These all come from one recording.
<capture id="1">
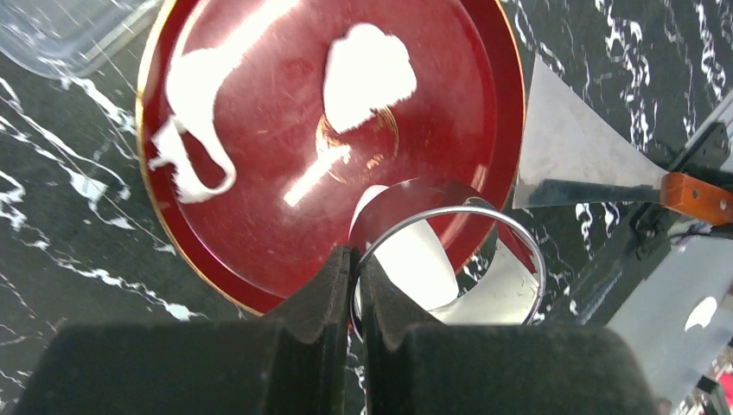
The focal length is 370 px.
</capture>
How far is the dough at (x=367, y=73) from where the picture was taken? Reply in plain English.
About 28.0 centimeters.
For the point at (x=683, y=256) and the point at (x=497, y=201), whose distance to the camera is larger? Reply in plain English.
The point at (x=683, y=256) is the more distant one.
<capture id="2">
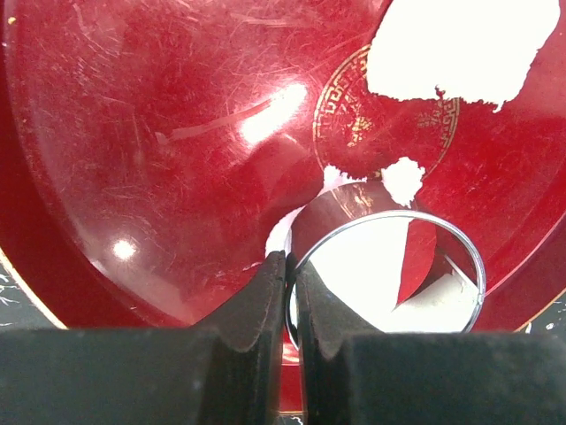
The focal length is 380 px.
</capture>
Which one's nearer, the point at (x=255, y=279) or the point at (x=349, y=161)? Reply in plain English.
The point at (x=255, y=279), by the look of it.
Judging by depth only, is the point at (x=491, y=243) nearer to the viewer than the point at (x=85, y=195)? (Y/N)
N
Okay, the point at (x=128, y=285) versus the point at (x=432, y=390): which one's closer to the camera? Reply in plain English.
I'd say the point at (x=432, y=390).
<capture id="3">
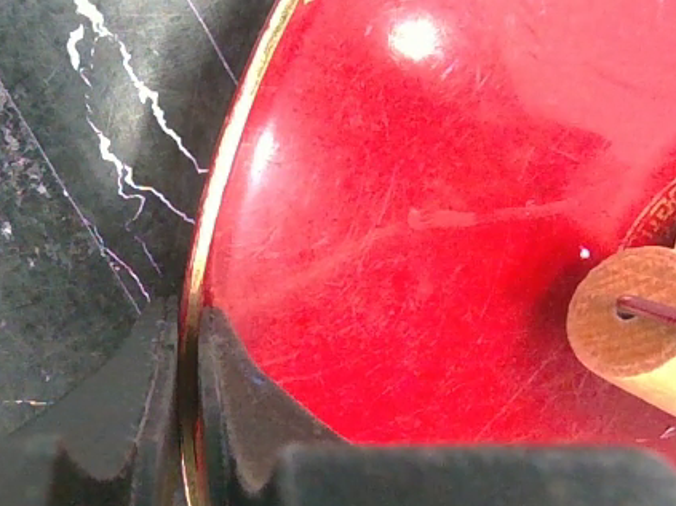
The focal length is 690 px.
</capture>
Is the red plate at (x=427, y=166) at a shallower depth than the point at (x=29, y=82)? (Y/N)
N
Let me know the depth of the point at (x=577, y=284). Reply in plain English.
Maybe 18.7 centimeters.
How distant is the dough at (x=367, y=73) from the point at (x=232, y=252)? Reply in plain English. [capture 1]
Around 16.8 centimeters.
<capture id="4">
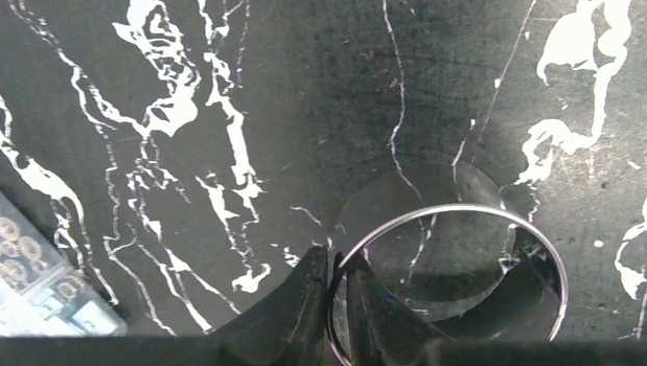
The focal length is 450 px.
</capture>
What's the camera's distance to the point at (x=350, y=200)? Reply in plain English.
I'd say 16.6 centimeters.
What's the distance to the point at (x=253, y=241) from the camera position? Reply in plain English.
Estimated at 18.9 centimeters.
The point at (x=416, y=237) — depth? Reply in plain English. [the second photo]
Depth: 14.8 centimeters.
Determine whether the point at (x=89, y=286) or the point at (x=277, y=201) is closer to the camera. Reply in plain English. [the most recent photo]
The point at (x=277, y=201) is in front.
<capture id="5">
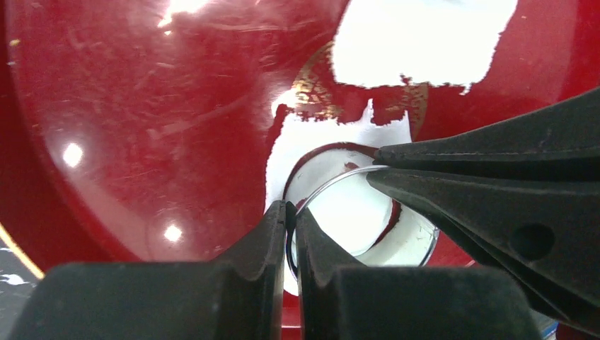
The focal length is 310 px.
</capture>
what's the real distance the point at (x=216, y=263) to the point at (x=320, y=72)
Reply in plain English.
approx 11.6 centimeters
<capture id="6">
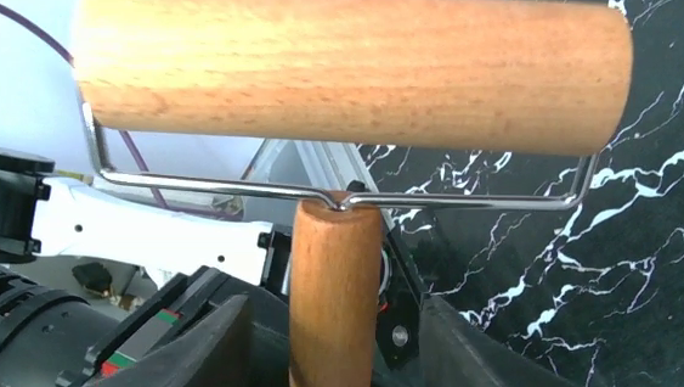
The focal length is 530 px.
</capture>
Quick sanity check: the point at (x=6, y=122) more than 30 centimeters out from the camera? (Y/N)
Y
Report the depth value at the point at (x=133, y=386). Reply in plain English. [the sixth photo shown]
The point at (x=133, y=386) sits about 7.9 centimeters away.
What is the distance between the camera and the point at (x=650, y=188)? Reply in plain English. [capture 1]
23.0 centimeters from the camera.
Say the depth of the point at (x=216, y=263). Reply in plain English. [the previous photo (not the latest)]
Looks like 3.5 centimeters.
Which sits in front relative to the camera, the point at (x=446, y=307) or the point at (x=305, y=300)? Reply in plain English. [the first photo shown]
It's the point at (x=305, y=300).
